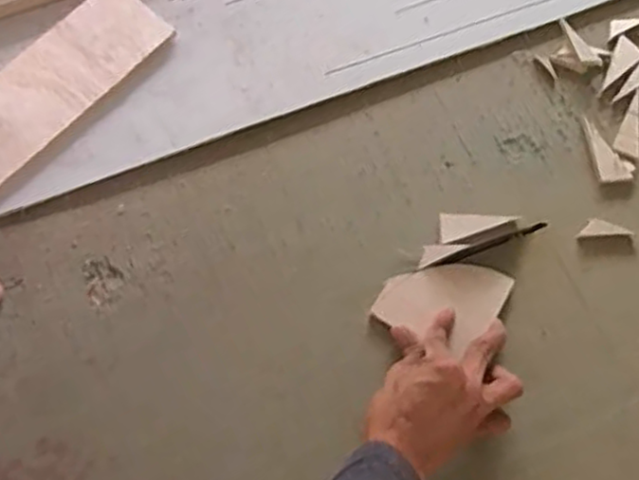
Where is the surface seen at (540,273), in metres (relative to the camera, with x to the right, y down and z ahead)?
(0.211, 0.030, 0.679)

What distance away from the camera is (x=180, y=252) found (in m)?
0.659

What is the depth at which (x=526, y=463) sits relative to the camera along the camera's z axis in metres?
0.623

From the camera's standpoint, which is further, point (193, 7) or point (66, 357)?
point (193, 7)

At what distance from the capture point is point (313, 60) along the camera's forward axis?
723 mm

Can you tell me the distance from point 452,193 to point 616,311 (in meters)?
0.185

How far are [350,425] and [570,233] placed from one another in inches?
11.07

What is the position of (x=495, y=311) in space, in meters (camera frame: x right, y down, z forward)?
(0.159, 0.063, 0.644)

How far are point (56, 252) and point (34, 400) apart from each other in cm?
13.5

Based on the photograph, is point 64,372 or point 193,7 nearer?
point 64,372

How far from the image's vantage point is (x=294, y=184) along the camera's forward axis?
0.686 meters

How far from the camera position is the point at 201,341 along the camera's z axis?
0.638 m

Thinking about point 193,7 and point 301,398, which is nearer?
point 301,398

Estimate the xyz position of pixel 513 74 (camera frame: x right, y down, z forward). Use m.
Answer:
(0.206, -0.178, 0.739)

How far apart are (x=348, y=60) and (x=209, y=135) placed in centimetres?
16.8

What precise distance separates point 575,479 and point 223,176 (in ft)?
1.373

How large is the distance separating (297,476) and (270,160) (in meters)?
0.294

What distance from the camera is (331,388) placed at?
63.1 centimetres

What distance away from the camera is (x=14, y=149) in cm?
66.9

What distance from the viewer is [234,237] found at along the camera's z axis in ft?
2.188

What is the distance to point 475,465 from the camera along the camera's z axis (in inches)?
24.51
